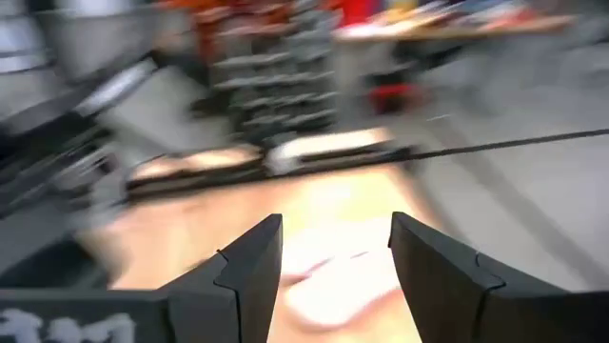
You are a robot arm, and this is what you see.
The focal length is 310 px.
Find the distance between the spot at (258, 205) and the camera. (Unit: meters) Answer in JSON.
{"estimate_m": 0.771}

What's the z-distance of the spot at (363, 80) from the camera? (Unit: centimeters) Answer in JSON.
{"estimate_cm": 276.1}

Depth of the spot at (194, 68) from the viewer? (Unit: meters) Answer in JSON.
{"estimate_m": 0.532}

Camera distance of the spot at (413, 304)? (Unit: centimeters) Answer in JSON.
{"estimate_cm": 8.7}

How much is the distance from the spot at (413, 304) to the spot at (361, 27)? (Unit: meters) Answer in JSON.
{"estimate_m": 2.498}

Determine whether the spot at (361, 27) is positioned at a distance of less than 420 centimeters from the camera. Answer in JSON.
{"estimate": true}

